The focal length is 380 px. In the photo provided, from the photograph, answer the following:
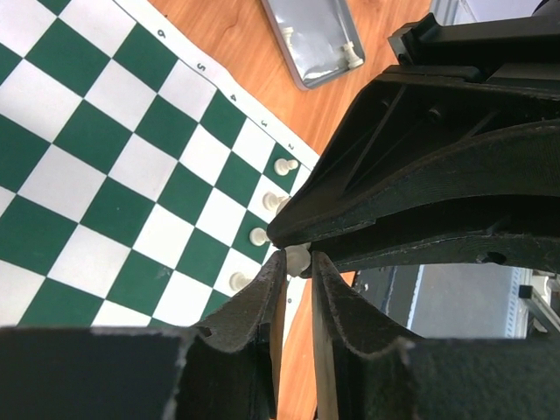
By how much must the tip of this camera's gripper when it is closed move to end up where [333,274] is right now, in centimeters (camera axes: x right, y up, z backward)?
(0.9, 0.0, 3.6)

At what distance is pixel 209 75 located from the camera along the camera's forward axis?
1.045 feet

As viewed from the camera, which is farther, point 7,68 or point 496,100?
point 7,68

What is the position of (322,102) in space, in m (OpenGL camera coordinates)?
(0.047, 0.116, -0.410)

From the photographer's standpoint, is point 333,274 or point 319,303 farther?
point 333,274

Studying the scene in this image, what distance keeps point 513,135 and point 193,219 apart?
24.9 cm

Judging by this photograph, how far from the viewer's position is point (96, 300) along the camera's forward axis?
0.255 meters

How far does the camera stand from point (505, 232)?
0.376ft

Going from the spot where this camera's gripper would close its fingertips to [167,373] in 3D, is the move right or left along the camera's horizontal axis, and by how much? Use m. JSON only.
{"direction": "left", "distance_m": 0.017}

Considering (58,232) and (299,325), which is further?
(299,325)

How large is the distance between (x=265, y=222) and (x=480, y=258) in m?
0.235

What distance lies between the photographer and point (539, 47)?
4.01 inches

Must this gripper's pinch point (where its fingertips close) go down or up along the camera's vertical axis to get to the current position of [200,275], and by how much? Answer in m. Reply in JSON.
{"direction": "down", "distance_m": 0.033}

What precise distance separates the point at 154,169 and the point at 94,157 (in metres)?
0.040

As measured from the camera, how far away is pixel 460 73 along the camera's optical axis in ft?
0.384

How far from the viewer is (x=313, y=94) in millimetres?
403

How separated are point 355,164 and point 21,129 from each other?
0.206 meters

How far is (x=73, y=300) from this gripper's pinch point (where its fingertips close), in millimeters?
174

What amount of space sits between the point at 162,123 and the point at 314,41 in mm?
203

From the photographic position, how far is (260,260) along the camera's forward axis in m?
0.342

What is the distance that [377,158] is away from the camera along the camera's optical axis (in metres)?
0.140

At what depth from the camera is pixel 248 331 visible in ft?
0.243

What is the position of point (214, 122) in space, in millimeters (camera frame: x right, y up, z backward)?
(-54, 73, -320)

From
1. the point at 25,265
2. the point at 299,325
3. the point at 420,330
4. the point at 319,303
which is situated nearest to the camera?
the point at 319,303

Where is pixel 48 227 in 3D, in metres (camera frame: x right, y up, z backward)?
(-0.143, -0.011, -0.241)

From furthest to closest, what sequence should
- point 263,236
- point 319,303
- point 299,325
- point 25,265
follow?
1. point 299,325
2. point 263,236
3. point 25,265
4. point 319,303

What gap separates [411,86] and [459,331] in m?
0.559
